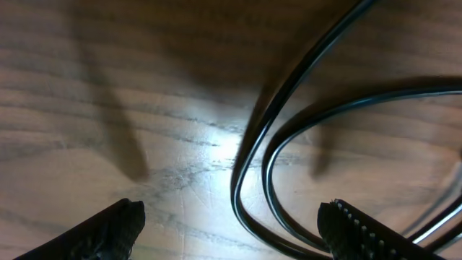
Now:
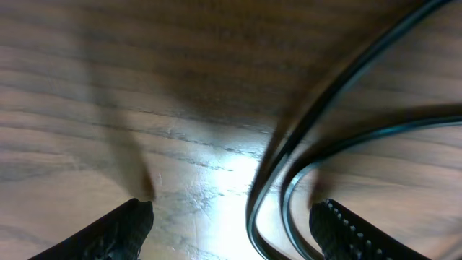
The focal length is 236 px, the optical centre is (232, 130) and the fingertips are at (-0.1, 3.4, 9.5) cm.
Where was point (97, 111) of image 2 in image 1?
[84, 88]
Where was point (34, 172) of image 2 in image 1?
[22, 151]
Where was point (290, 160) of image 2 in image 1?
[269, 134]
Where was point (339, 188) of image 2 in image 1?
[317, 162]
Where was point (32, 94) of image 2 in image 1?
[20, 71]
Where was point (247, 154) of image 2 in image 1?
[230, 128]
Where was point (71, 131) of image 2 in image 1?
[58, 109]
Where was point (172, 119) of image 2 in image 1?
[158, 95]
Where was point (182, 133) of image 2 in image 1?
[168, 109]
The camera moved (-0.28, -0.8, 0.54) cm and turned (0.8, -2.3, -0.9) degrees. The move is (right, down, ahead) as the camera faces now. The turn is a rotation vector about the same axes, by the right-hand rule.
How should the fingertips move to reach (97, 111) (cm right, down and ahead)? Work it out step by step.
Same point in image 1: (84, 88)
Lens distortion: small
With the camera's turn undone = (84, 88) rotated by (-0.8, 2.3, 0.9) degrees = (98, 90)
Parallax in y = 90 - 111 = -21 px
Pixels from centre = 90 - 130 = -40 px
Depth = (focal length * move down - pixels from centre * move ahead) / parallax = (236 * (-0.8) - (-40) * 0.54) / (-21) = (-188.8 - (-21.6)) / (-21) = -167.2 / (-21) = 8.0 cm
Right of the camera = (x - centre x) * depth / focal length = (97 - 232) * 8.0 / 236 = -4.6 cm
Down from the camera = (y - centre y) * depth / focal length = (111 - 130) * 8.0 / 236 = -0.6 cm
From the fingertips = (right, down, depth) - fingertips = (-4.6, -0.6, 8.0) - (-0.1, 3.4, 9.5) = (-4.5, -4.0, -1.5) cm
Between the fingers? no
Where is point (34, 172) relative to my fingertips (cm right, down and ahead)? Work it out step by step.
Same point in image 1: (22, 151)
Lens distortion: small
With the camera's turn undone = (22, 151) rotated by (-0.8, 2.3, 0.9) degrees = (38, 150)
Parallax in y = 150 - 172 = -22 px
Pixels from centre = 150 - 130 = 20 px
Depth = (focal length * move down - pixels from centre * move ahead) / parallax = (236 * (-0.8) - 20 * 0.54) / (-22) = (-188.8 - 10.8) / (-22) = -199.6 / (-22) = 9.1 cm
Right of the camera ~ -7.8 cm
Down from the camera ~ 1.6 cm
From the fingertips = (right, down, depth) - fingertips = (-7.8, 1.6, 9.1) - (-0.1, 3.4, 9.5) = (-7.7, -1.8, -0.4) cm
Between the fingers? no
